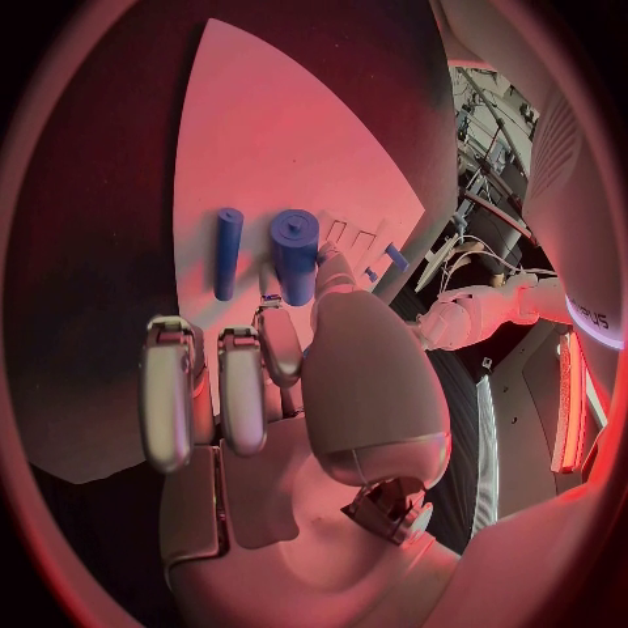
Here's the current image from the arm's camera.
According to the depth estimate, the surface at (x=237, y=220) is 8.7 cm from the camera.
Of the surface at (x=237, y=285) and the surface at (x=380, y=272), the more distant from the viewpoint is the surface at (x=380, y=272).
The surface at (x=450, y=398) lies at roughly 152.6 cm from the camera.
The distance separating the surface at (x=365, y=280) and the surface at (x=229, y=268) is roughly 24.3 cm.
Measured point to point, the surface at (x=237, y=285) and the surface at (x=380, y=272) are 28.0 cm apart.
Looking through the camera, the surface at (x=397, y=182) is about 17.4 cm away.
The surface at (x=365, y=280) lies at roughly 29.5 cm from the camera.
